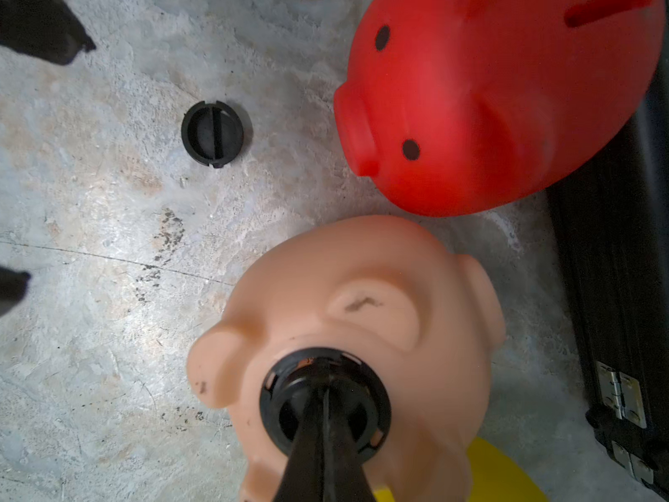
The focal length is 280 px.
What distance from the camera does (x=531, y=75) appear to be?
0.091m

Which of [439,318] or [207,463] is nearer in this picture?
[439,318]

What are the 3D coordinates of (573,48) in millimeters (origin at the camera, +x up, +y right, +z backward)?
(59, 74, -91)

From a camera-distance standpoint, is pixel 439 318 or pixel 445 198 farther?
pixel 445 198

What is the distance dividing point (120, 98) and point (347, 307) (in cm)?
18.0

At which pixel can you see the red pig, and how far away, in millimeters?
(474, 109), 95 millimeters

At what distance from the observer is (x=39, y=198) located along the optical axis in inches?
6.22

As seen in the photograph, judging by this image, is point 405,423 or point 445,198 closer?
point 405,423

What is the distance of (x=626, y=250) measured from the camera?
161mm

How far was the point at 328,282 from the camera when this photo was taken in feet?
0.316

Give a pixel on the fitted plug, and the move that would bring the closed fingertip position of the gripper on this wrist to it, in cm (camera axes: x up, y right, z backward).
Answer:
(269, 391), offset (0.6, -1.6, 0.2)

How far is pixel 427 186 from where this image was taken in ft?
0.387

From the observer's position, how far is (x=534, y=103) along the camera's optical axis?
0.310ft

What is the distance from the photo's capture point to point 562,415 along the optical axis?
22.3 cm

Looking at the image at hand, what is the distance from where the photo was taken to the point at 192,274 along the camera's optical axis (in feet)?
0.572

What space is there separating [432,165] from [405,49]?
0.127 feet

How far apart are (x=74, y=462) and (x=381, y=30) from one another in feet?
0.947

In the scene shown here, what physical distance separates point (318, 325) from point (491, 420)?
0.194 metres

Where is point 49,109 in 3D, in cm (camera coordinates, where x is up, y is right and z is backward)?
(7.8, -16.8, -15.5)
